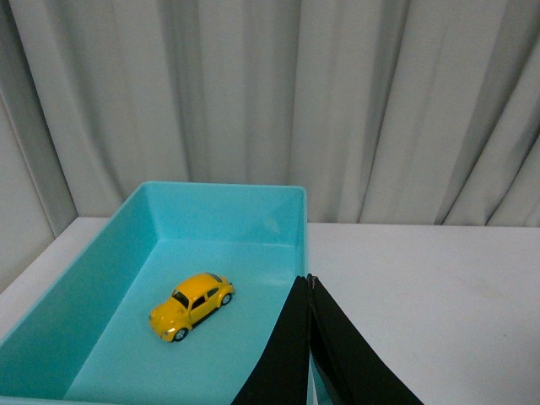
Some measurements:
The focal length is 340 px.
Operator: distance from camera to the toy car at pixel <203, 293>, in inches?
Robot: 15 inches
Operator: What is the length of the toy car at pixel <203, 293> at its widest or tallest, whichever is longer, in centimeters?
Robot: 10 centimeters
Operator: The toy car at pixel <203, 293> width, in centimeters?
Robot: 5 centimeters
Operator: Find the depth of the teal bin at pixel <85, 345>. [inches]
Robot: 14 inches
